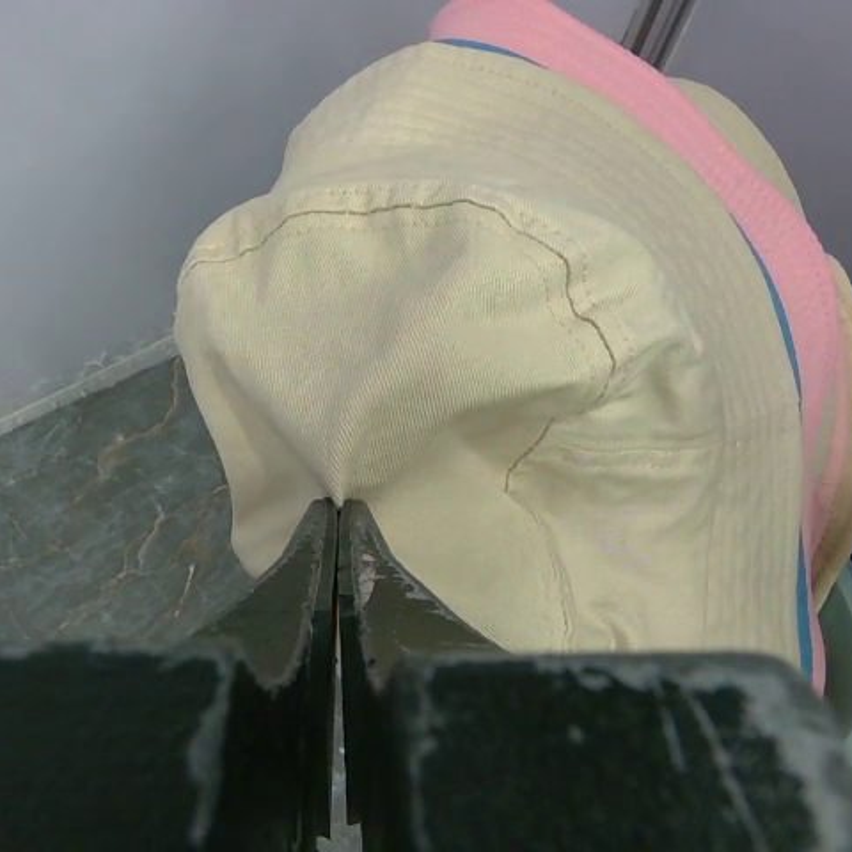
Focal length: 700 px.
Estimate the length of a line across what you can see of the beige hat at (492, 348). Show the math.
True size ≈ 16.3 cm
Edge pixels: (176, 334), (787, 361)
Size in the image = √((787 − 176)² + (361 − 334)²) = 612 px
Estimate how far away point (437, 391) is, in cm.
14.5
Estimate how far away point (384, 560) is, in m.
0.11
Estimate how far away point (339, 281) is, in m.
0.16
